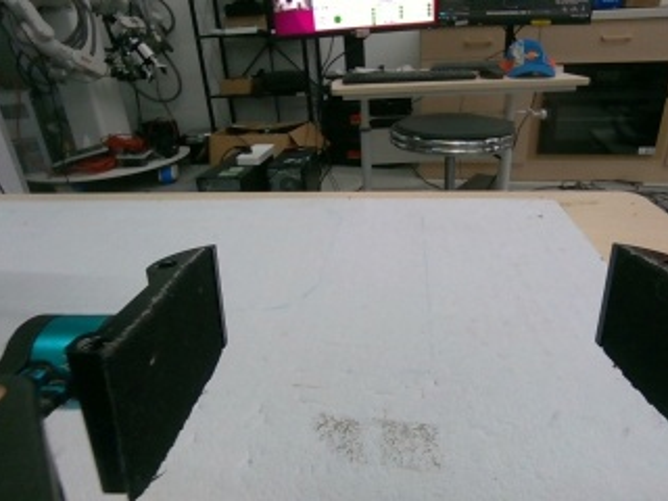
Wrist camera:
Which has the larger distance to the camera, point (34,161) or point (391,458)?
Point (34,161).
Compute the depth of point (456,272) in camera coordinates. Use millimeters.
About 297 mm.
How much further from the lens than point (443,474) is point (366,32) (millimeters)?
About 1500 mm.
